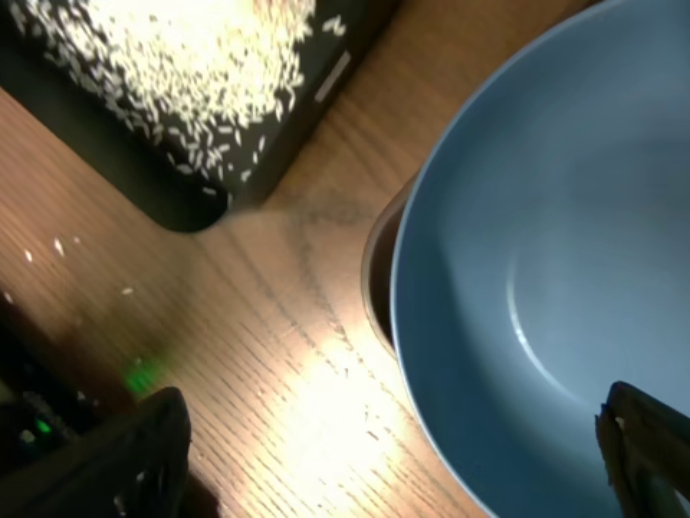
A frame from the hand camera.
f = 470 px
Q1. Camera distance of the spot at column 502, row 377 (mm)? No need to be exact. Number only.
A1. 198

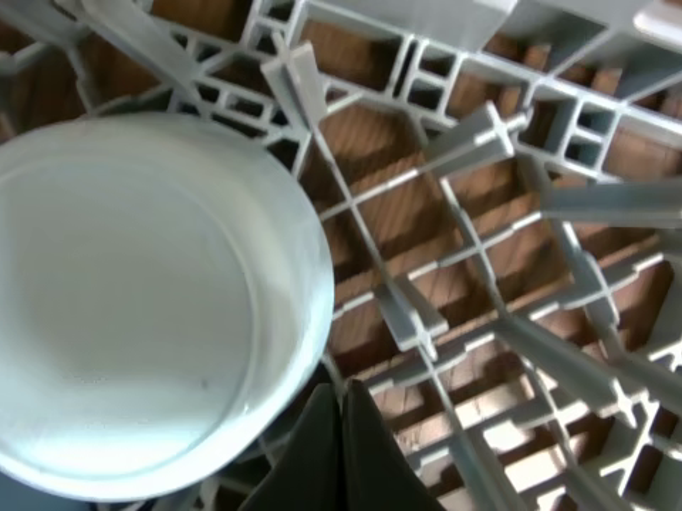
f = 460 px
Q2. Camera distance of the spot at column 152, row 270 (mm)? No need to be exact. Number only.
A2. 106

